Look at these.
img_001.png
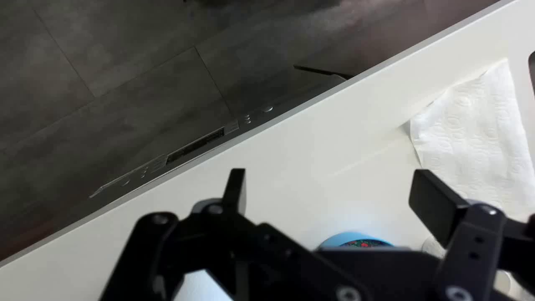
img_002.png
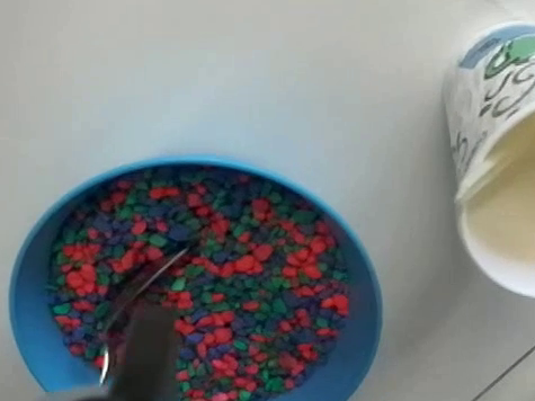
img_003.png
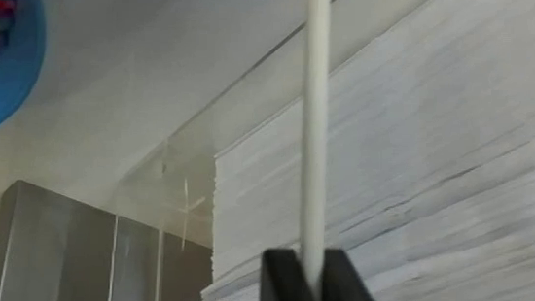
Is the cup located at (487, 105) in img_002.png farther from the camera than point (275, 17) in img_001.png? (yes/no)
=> no
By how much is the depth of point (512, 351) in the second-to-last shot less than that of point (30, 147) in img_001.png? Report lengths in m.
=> 0.8 meters
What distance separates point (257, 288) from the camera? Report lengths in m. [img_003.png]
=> 0.3 meters
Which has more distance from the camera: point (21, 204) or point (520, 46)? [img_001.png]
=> point (21, 204)
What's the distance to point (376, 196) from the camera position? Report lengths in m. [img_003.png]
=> 0.3 meters
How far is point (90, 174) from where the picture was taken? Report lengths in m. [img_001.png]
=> 1.3 meters
